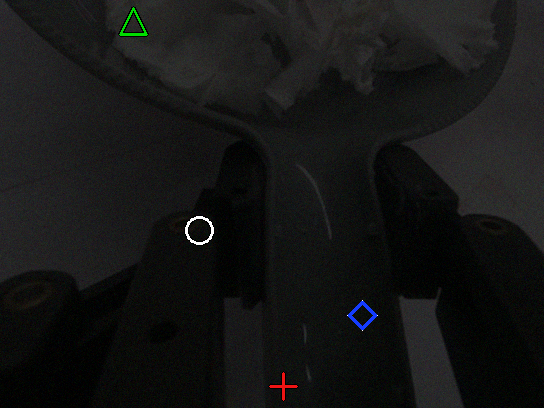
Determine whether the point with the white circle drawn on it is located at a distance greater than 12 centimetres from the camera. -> nope
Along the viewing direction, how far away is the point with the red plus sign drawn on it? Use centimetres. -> 7.1 centimetres
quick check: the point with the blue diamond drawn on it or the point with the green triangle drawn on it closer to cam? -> the point with the blue diamond drawn on it
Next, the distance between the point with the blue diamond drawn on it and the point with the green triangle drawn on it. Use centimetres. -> 9.6 centimetres
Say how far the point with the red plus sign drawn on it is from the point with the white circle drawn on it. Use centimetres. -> 3.4 centimetres
